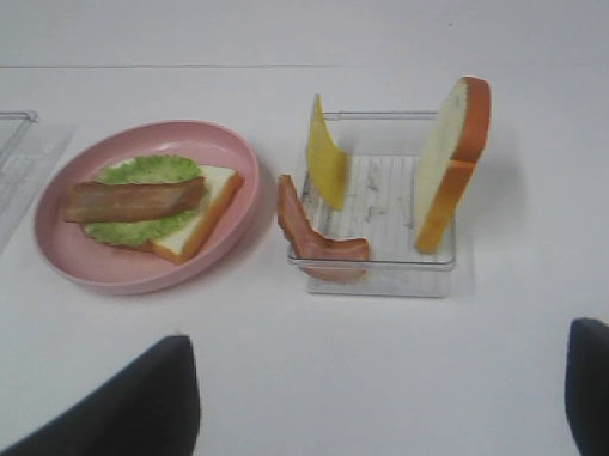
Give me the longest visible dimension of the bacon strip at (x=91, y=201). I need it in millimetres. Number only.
123
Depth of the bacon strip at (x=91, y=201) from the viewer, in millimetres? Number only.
542
